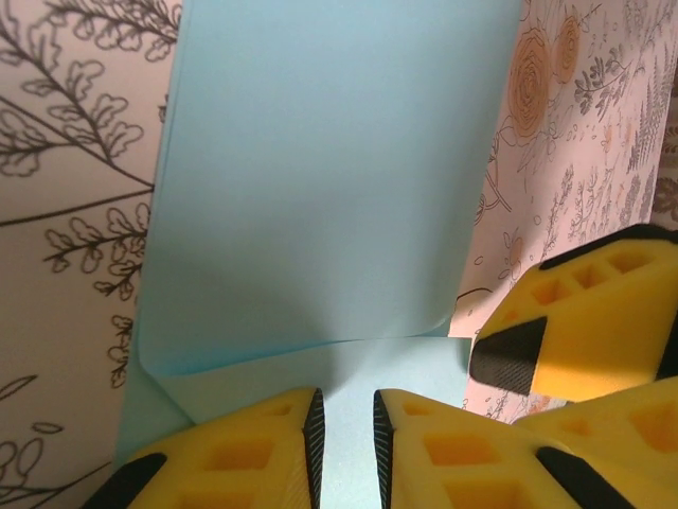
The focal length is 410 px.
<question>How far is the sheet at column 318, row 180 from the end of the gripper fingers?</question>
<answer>approx 2.0 inches</answer>
